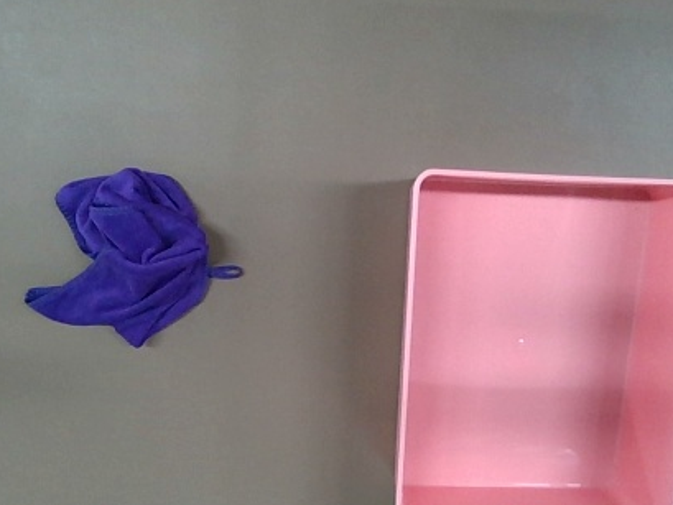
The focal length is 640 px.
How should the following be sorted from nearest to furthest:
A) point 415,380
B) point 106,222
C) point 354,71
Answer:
1. point 106,222
2. point 354,71
3. point 415,380

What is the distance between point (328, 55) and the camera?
0.560 metres

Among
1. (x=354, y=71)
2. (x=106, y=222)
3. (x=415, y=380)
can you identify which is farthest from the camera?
(x=415, y=380)

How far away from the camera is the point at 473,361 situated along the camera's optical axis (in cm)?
59.8

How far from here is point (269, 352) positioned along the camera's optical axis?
0.601m

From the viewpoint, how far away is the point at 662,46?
0.558m

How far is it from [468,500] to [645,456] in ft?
0.555

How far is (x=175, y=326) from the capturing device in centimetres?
59.8

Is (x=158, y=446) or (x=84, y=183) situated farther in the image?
(x=158, y=446)

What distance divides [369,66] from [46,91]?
0.280m

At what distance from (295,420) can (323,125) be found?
0.278m

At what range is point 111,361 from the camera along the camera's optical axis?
1.976 ft

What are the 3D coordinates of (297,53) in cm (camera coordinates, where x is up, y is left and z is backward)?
(17.0, 3.3, -56.0)

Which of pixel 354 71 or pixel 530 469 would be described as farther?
pixel 530 469

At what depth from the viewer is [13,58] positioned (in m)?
0.560

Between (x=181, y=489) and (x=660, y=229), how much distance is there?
517mm

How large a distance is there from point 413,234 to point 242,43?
8.81 inches

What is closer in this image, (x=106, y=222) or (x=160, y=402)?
(x=106, y=222)

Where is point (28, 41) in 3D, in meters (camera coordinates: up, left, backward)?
(0.178, 0.261, -0.558)

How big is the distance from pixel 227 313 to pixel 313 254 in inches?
3.85

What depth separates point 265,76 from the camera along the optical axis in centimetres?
56.3

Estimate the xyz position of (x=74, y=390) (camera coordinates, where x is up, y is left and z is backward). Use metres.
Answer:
(-0.133, 0.250, -0.606)

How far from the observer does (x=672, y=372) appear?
0.528m
